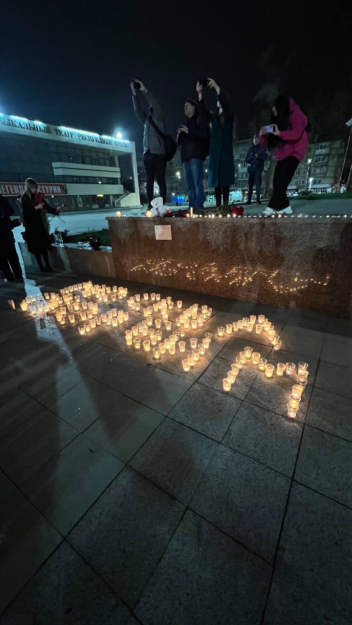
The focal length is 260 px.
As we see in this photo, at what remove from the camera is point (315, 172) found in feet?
165

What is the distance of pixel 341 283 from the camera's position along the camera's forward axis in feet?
14.3

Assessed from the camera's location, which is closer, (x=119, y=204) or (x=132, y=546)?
(x=132, y=546)

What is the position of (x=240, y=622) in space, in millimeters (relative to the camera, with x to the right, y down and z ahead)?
(347, 1665, 1373)

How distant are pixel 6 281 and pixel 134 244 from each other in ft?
14.2

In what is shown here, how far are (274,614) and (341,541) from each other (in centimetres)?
64

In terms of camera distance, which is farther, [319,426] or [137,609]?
[319,426]

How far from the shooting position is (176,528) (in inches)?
70.2

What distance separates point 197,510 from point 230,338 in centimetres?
251

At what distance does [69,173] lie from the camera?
43.9 m

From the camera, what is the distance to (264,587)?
58.7 inches

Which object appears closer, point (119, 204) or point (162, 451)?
point (162, 451)

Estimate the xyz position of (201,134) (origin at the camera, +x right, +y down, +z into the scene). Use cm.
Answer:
(59, -421, 605)

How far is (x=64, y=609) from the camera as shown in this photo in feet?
4.79

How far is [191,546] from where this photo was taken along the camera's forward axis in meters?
1.68

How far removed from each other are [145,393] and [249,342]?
1809 millimetres

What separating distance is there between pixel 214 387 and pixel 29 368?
2565 millimetres

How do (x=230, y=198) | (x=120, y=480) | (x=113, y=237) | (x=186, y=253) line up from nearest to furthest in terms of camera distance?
1. (x=120, y=480)
2. (x=186, y=253)
3. (x=113, y=237)
4. (x=230, y=198)

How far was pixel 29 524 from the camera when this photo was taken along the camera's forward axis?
1.84 m

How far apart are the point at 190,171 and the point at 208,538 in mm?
6949

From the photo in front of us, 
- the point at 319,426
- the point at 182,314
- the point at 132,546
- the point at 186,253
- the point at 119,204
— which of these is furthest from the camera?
the point at 119,204

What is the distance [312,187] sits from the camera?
158 feet

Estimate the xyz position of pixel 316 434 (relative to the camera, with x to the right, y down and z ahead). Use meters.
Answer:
(1.32, 1.15, 2.42)
